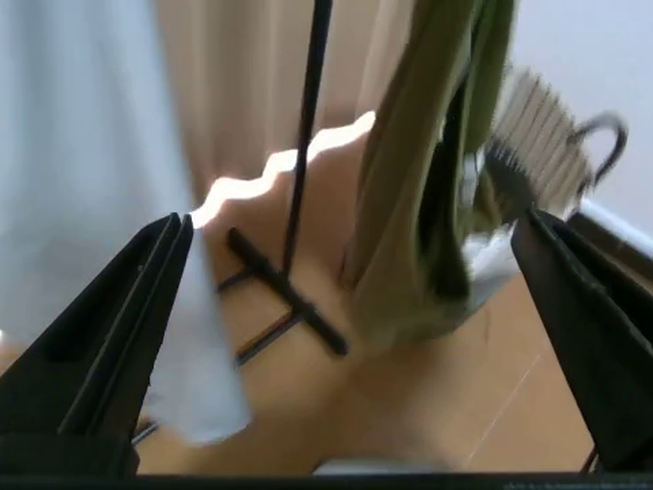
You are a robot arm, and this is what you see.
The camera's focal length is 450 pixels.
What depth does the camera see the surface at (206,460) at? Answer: 750 mm
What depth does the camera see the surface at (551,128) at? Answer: 831 mm
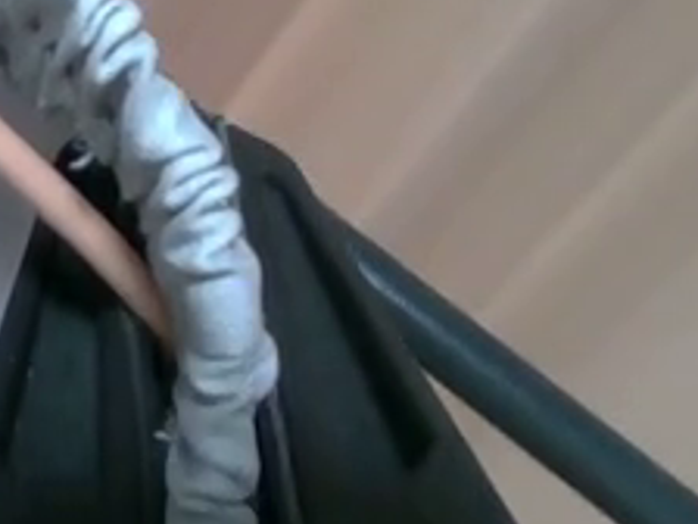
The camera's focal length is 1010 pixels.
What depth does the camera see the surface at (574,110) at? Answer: 507 mm
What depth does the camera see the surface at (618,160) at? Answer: 517 mm
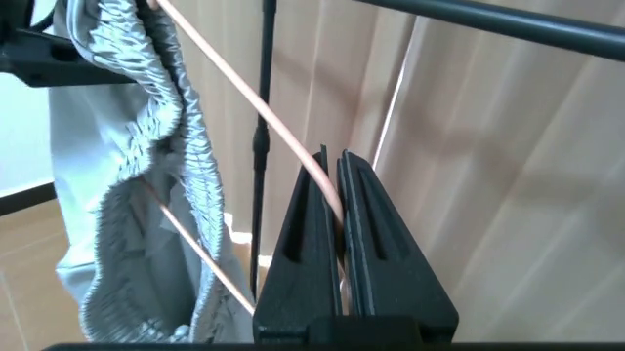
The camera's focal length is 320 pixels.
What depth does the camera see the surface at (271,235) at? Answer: 1137 mm
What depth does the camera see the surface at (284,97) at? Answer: 735 mm
